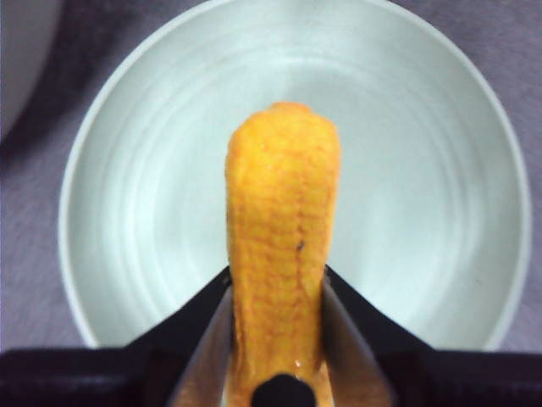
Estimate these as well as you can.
I need to know which is nearer the camera, the corn at x=284, y=255 or the spot at pixel x=420, y=326. Answer in JSON.
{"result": "corn at x=284, y=255"}
What's the spatial distance between the spot at pixel x=163, y=213 and the corn at x=284, y=255? (Unit: m) A rough figure will do. Answer in JSON.
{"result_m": 0.09}
Let me know the depth of the spot at pixel x=372, y=394. (Unit: m) A rough figure will do. Answer in JSON.
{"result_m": 0.08}
How far is the spot at pixel x=38, y=170 away from the spot at pixel x=299, y=99? (Unit: m) A rough figure will do. Answer in JSON.
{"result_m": 0.12}
